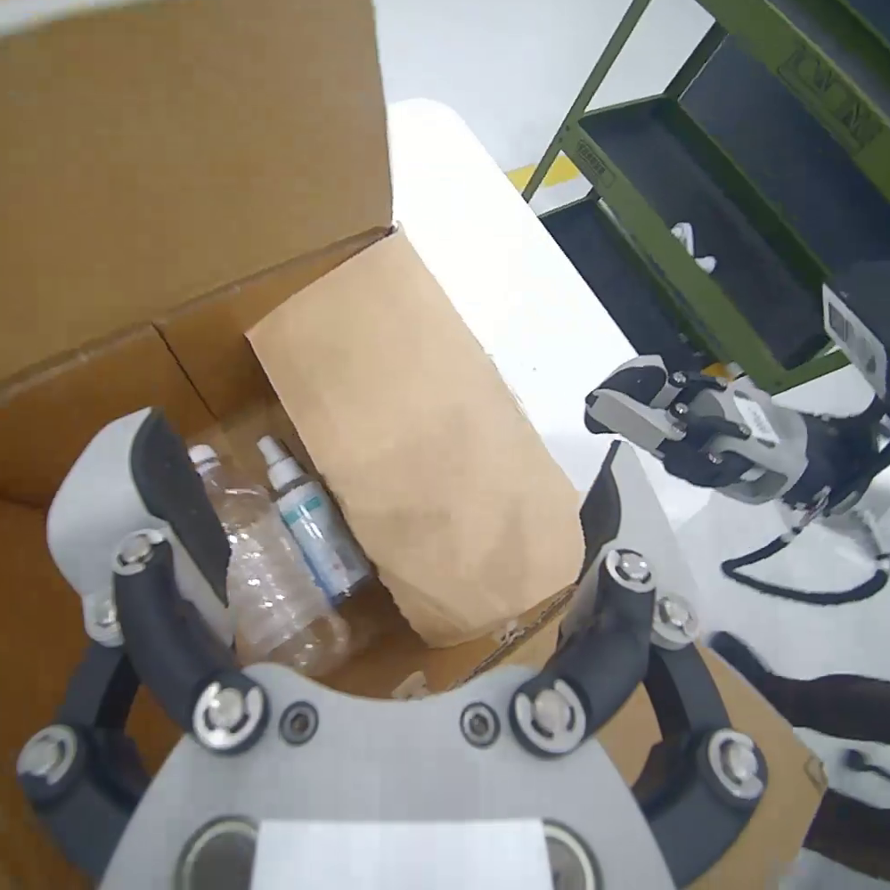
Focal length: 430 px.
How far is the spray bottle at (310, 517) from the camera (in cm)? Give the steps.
Actual size ~ 13.7 cm
Opposite edges: (262, 437), (354, 591)
Size in pixels = sqrt((354 - 262)**2 + (591 - 437)**2) = 179 px
Distance = focal length * actual size / size in pixels = 430 * 13.7 / 179 = 32.9 cm
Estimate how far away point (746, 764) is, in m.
0.063
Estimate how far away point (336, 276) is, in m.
0.270
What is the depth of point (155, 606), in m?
0.075
